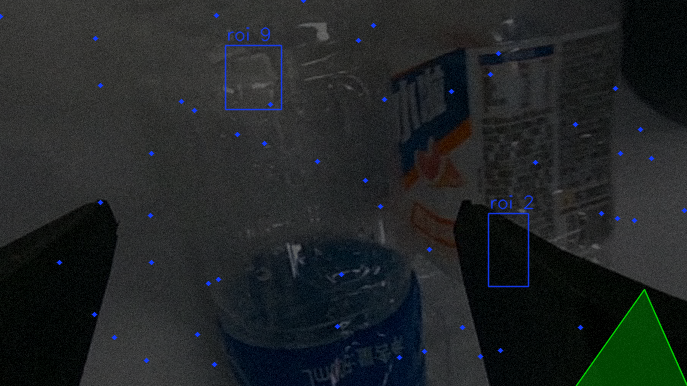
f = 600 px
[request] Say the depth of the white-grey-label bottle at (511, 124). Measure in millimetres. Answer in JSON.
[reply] {"answer_mm": 161}
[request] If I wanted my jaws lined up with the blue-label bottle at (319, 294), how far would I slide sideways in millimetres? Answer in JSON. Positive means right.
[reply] {"right_mm": 10}
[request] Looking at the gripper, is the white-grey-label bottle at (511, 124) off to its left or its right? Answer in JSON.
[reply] {"answer": "right"}
